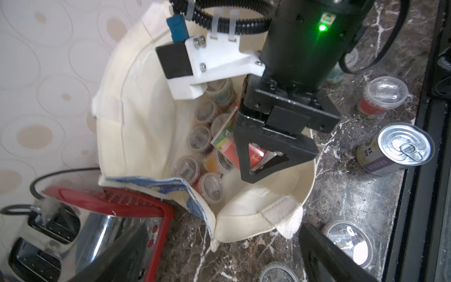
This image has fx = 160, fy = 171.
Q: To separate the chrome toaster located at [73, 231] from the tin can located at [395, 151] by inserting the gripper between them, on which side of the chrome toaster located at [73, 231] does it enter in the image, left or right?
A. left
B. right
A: B
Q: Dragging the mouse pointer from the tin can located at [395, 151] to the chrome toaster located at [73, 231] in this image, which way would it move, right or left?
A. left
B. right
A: A
